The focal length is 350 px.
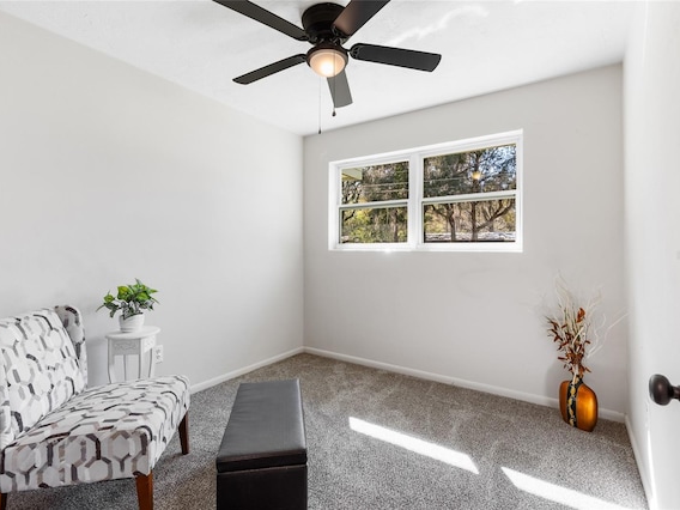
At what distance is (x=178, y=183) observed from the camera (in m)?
2.89

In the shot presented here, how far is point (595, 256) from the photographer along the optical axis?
8.44 feet

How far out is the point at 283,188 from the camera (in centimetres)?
391

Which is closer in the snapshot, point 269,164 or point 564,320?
point 564,320

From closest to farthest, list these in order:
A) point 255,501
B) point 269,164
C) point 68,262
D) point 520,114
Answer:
point 255,501
point 68,262
point 520,114
point 269,164

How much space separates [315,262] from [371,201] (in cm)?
95

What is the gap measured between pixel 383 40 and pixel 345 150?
1.62 meters

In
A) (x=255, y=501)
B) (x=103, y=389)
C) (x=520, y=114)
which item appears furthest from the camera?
(x=520, y=114)

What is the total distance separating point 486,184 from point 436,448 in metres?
2.19

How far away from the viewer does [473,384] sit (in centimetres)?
307

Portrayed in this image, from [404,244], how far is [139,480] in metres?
2.81

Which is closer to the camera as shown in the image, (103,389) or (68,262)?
(103,389)

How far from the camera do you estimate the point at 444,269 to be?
3217 mm

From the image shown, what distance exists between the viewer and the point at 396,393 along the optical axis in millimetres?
2982

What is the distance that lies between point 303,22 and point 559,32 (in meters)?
1.56

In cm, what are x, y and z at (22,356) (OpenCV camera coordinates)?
(-143, 46, 157)

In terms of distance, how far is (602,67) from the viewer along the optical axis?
254 centimetres

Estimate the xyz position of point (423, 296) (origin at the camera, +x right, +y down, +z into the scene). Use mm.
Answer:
(783, 389, 3331)

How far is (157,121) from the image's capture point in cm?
274

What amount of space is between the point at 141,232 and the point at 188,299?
2.18ft

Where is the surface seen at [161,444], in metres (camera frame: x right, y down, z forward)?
(-0.81, 0.85, 1.58)

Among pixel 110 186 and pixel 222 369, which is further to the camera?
pixel 222 369

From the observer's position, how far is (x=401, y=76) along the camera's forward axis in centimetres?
266
